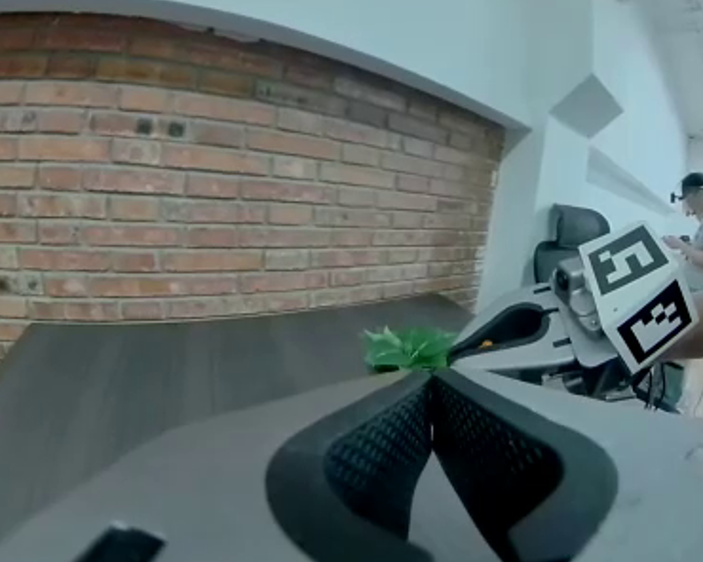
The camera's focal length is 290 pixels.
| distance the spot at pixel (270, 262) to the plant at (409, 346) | 44.2 cm. |
